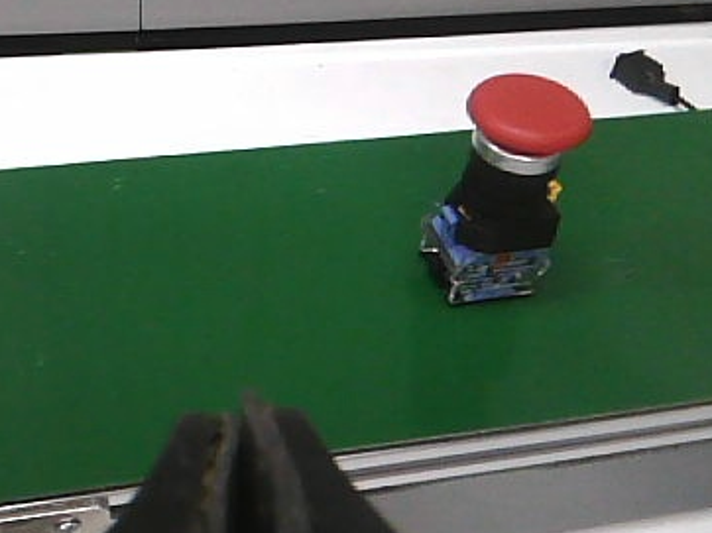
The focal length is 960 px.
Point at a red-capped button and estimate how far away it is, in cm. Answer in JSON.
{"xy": [528, 115], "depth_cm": 29.2}
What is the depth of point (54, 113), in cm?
51.8
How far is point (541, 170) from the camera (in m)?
0.297
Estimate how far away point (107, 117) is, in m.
0.520
